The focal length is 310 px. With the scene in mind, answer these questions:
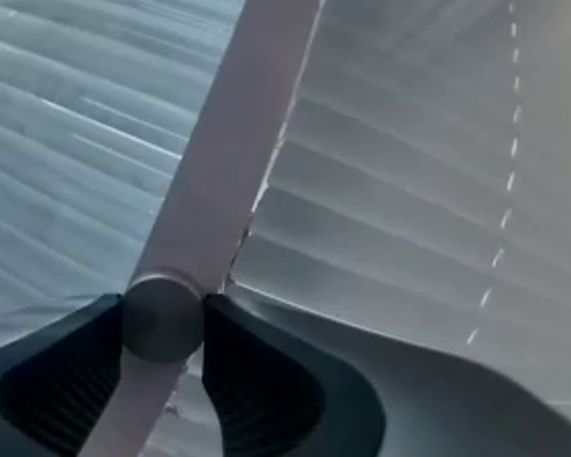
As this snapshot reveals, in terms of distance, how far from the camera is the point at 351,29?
0.529 feet

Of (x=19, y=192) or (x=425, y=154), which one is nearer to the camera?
(x=19, y=192)

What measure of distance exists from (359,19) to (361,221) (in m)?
0.114

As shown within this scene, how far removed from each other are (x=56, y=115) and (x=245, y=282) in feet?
0.436

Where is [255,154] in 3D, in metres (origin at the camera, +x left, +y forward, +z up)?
(0.010, 0.113, 0.027)

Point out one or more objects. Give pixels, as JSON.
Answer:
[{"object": "tilt wand", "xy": [113, 441]}]

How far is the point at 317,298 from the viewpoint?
0.552ft

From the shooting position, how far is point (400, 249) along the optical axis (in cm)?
17.9

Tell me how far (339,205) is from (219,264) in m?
0.075

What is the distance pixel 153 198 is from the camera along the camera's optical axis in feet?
0.456

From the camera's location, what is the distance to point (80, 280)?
0.435 ft

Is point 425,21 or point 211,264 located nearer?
point 211,264

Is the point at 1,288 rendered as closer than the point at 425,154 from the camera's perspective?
Yes

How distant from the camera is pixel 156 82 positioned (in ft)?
0.445

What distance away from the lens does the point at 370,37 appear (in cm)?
16.5

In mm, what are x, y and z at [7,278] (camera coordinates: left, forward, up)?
(140, 122, -37)

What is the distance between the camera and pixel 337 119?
16.1 cm

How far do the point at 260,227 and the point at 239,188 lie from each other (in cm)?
4.2
